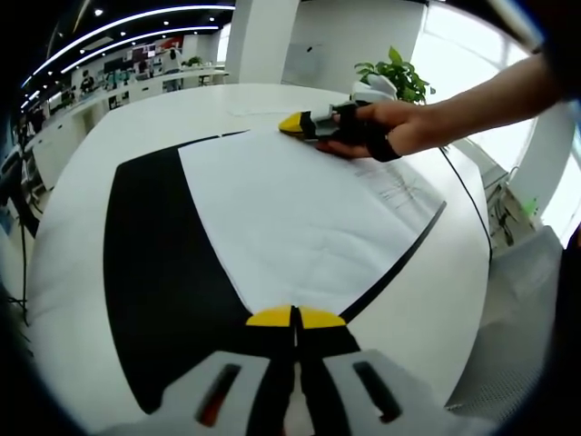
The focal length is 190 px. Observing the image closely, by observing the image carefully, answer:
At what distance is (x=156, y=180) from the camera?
189 mm

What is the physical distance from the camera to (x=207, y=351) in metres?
0.090

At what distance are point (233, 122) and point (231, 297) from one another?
351mm

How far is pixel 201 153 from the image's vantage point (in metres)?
0.239

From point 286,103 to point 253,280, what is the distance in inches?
23.02

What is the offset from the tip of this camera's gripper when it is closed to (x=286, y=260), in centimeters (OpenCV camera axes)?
(-0.9, -2.6, 3.2)

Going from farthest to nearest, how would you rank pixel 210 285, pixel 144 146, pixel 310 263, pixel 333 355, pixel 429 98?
pixel 429 98, pixel 144 146, pixel 310 263, pixel 210 285, pixel 333 355

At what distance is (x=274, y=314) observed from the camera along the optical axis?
97 millimetres

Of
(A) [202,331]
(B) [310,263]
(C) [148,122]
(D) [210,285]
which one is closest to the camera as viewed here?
(A) [202,331]

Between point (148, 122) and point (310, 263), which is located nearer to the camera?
point (310, 263)

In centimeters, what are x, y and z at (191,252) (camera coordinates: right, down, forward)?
(-8.2, 2.8, 13.7)

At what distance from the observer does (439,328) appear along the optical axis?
0.391 feet

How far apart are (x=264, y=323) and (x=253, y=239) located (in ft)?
0.260

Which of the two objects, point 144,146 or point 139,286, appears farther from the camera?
point 144,146

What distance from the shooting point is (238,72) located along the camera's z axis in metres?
2.014

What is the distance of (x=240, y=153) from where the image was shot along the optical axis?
24.9cm

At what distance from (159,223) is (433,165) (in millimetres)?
636

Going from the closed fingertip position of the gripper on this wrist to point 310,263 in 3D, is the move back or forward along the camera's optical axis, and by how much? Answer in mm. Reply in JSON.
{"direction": "forward", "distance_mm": 32}

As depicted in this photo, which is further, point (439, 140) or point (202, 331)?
point (439, 140)

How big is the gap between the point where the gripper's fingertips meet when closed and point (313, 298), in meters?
0.017

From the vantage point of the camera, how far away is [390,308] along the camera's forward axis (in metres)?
0.133

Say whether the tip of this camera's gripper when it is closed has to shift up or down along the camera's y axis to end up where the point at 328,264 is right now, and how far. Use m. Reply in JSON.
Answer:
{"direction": "up", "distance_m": 0.021}

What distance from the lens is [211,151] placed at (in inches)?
9.69

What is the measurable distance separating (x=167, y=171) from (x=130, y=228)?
0.320ft

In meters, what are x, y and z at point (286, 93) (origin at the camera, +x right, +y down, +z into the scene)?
(-0.028, -0.542, 0.703)

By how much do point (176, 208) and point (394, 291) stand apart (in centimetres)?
22.1

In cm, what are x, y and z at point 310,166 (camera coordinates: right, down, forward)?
(2.4, -6.8, 24.6)
